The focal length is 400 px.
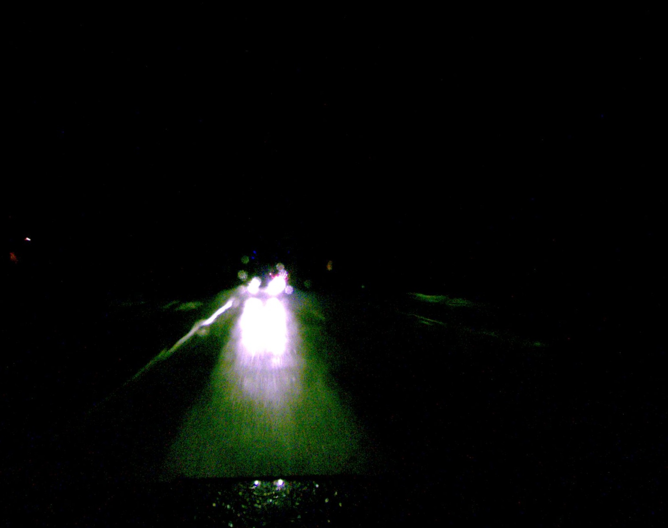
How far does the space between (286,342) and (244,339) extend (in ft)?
3.89

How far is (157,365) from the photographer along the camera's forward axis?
6.54 metres

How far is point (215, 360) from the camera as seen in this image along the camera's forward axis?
7.39m

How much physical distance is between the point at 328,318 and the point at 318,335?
364 cm

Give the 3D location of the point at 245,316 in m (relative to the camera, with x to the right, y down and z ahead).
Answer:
(-3.47, 2.07, 15.31)

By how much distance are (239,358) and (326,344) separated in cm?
228

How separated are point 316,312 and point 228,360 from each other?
29.3 ft

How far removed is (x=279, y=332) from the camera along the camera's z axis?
1088cm

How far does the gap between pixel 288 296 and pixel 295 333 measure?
50.8 ft

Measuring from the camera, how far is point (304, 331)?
1113 cm

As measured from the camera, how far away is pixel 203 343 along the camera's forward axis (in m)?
9.16

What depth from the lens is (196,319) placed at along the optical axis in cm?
1311

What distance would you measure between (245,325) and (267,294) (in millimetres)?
15167

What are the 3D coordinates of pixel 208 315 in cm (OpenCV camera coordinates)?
(-459, 192, 1416)

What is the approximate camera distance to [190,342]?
363 inches

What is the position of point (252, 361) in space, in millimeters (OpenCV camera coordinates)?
(-1512, 1825, 7240)

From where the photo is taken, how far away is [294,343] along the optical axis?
9248 mm

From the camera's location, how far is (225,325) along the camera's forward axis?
1275 centimetres
